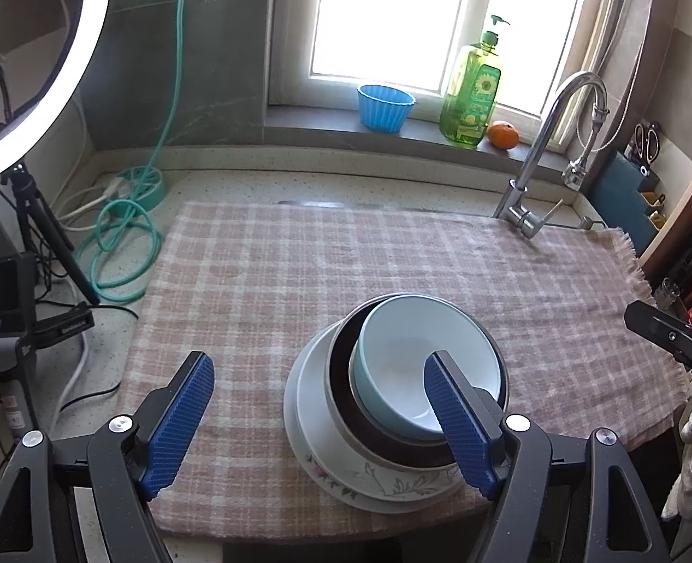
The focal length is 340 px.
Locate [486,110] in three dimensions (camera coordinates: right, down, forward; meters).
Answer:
(0.286, -0.332, 0.562)

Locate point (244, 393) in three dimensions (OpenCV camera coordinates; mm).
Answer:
(-96, 109, 303)

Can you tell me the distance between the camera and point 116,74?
394mm

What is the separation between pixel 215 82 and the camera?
45.8cm

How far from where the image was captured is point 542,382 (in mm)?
361

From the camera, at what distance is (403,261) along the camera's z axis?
1.480 feet

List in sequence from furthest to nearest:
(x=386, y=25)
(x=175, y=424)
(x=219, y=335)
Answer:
(x=386, y=25)
(x=219, y=335)
(x=175, y=424)

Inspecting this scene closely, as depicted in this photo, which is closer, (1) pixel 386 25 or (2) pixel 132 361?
(2) pixel 132 361

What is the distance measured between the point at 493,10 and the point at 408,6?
0.684 feet

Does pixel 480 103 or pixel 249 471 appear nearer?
pixel 249 471

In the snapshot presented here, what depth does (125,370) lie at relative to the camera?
0.28m

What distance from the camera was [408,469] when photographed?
0.20m

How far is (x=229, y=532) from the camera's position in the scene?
0.22 m

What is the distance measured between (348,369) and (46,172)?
0.55m

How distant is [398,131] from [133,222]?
20.13 inches

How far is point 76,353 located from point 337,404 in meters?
0.33

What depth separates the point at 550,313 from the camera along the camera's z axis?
0.44 metres
